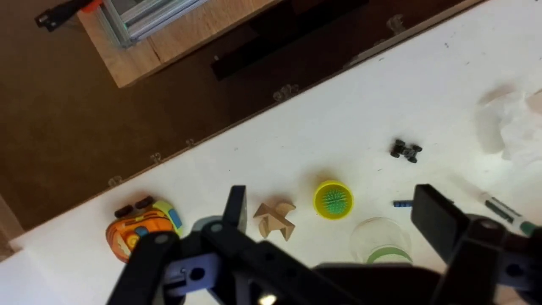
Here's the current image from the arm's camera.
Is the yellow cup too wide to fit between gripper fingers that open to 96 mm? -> No
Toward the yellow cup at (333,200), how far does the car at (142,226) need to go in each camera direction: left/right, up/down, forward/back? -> Right by 284 mm, up by 42 mm, back by 19 mm
